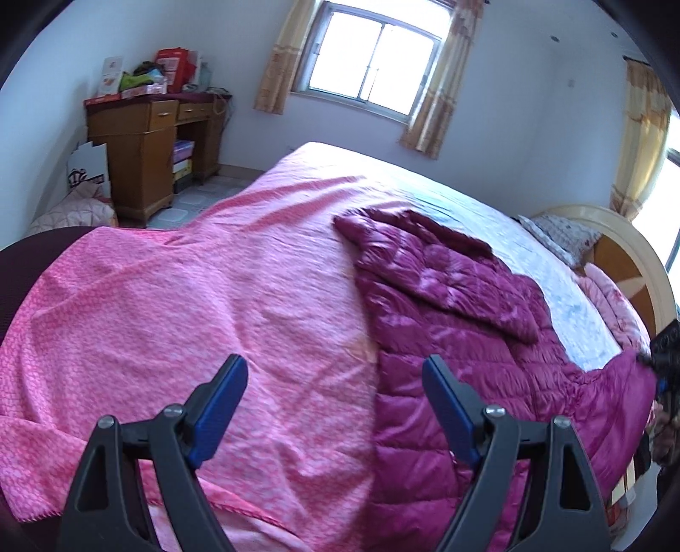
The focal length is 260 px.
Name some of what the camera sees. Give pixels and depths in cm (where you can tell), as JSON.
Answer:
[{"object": "pillow", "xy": [561, 234]}, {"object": "pink bedspread", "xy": [212, 297], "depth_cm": 20.8}, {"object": "bed", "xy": [191, 306], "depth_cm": 18.9}, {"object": "window", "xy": [374, 68]}, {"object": "jacket", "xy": [480, 339], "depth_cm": 26.1}, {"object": "wooden desk", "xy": [144, 139], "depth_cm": 86.6}]

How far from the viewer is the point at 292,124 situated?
1.72m

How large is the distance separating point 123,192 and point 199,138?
76.0 cm

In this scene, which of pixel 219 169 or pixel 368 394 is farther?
pixel 219 169

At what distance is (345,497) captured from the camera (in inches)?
5.29

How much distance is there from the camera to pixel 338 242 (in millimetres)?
354

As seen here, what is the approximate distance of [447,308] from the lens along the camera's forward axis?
27.5cm

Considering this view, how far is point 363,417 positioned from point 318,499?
0.07 meters

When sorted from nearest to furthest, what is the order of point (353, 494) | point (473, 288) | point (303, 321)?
point (353, 494)
point (303, 321)
point (473, 288)

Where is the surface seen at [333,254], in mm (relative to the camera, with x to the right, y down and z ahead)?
(2, -44, 326)

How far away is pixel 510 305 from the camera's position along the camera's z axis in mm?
308

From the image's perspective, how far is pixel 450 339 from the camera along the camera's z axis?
0.25 meters

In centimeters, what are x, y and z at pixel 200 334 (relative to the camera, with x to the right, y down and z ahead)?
(-9.7, 3.3, 17.2)

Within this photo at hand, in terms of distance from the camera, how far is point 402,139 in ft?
5.80

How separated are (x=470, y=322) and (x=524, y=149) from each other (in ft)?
8.21

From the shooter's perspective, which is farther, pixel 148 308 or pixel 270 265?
pixel 270 265

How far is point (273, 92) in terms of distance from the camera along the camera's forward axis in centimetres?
146.1

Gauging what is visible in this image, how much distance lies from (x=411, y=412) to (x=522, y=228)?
1.60 meters
